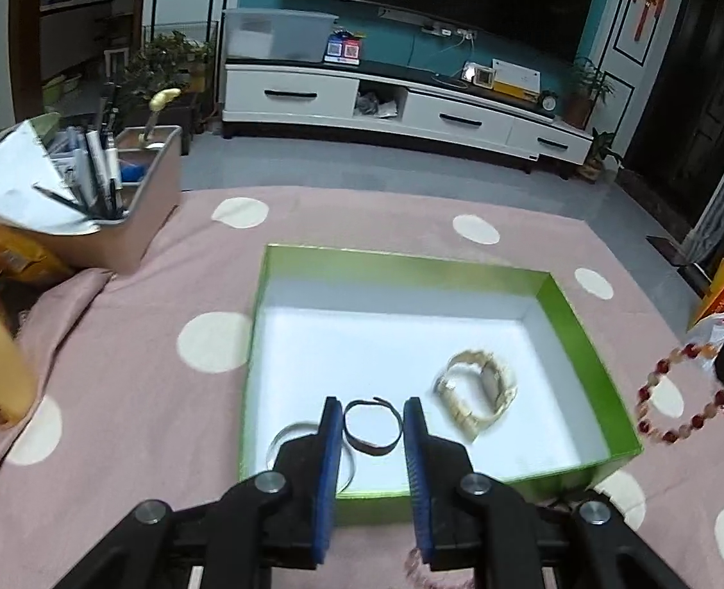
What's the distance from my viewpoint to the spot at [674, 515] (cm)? 24.5
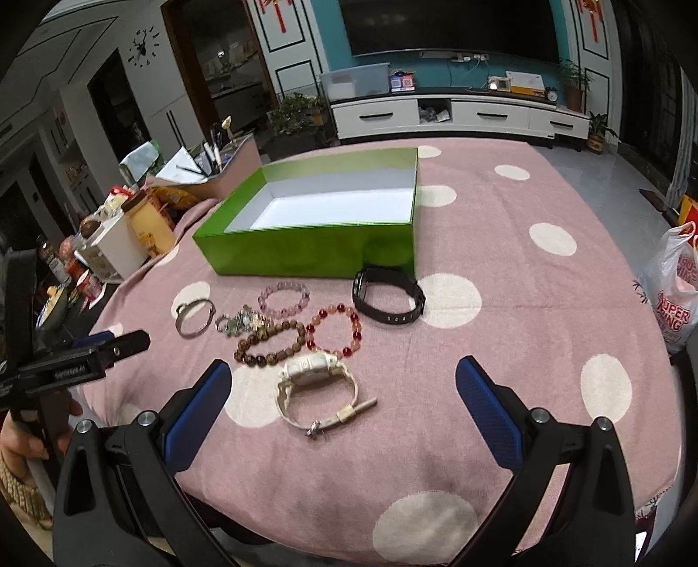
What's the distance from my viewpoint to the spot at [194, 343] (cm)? 27.8
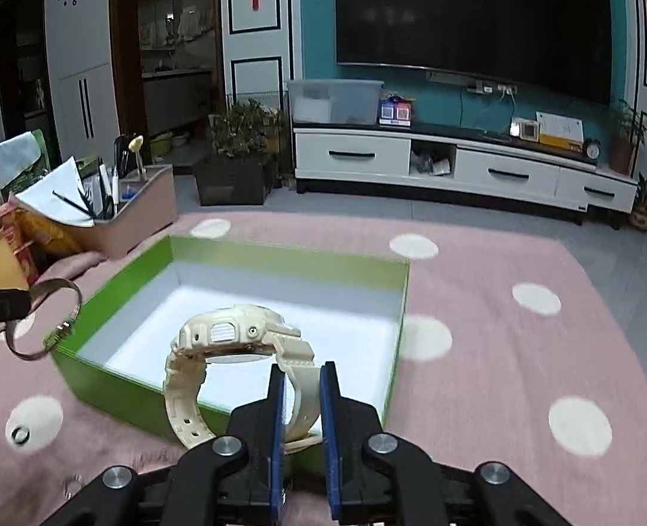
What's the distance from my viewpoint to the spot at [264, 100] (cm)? 203.9
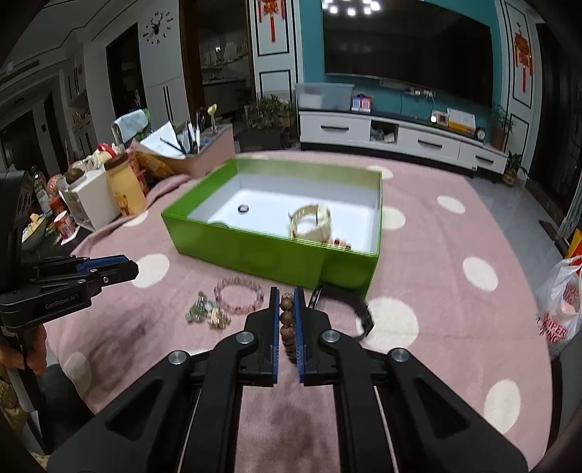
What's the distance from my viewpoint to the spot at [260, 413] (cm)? 14.8
